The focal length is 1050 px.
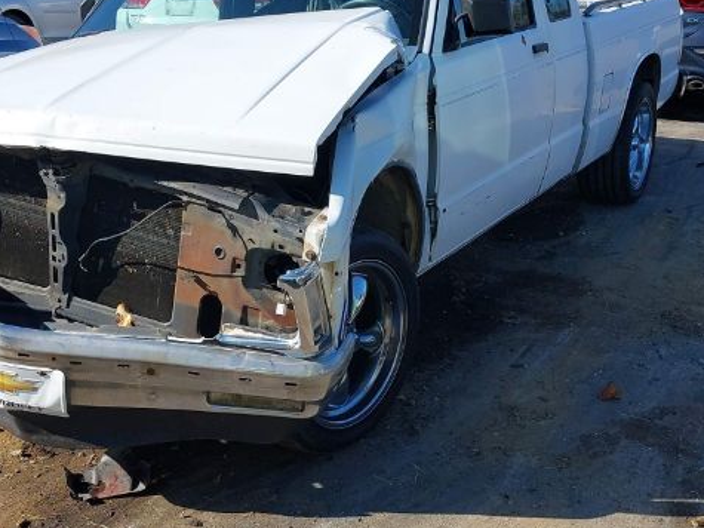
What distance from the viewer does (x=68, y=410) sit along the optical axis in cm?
314

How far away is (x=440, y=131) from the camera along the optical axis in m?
4.24

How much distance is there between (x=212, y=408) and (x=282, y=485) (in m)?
0.67

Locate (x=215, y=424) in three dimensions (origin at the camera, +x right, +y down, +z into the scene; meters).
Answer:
(-0.43, 0.50, 3.27)

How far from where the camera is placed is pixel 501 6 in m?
4.45

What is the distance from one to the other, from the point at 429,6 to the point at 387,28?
0.54 metres

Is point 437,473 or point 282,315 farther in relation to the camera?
point 437,473

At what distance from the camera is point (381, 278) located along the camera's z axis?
3806 mm

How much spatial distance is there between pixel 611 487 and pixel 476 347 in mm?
1266

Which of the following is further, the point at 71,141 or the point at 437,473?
the point at 437,473

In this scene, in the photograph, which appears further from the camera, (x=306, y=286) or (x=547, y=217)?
(x=547, y=217)

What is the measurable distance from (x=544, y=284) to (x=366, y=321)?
2.17 metres

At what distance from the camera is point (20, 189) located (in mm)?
3574

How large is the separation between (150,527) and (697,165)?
6543 millimetres

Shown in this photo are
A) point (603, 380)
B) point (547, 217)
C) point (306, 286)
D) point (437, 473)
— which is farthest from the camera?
point (547, 217)

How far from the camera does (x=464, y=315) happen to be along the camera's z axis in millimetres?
5324

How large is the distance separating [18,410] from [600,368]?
2.67 m

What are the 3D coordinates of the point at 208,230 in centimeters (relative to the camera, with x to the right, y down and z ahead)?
(-44, -10, 321)

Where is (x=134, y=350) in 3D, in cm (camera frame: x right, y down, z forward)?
(-63, 25, 302)

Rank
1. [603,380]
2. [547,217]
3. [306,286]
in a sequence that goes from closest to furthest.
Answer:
[306,286] < [603,380] < [547,217]

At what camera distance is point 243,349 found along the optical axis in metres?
3.12

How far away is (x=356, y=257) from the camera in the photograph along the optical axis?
3.57 metres

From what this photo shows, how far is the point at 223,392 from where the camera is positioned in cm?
312
